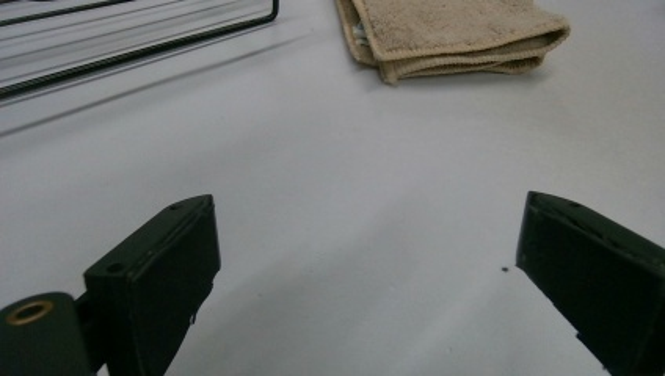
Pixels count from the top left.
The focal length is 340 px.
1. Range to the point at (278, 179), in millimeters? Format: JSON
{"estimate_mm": 155}
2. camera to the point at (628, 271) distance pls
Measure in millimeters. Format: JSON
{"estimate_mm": 62}
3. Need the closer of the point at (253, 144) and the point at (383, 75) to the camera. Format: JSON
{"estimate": "point at (253, 144)"}
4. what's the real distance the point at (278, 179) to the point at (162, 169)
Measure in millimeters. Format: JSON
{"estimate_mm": 51}
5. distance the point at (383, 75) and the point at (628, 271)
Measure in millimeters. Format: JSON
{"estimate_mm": 166}
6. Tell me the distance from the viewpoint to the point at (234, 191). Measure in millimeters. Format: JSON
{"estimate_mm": 148}
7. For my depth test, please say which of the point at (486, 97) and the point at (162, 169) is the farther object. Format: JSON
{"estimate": "point at (486, 97)"}
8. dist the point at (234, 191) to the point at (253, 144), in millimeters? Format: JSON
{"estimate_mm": 28}
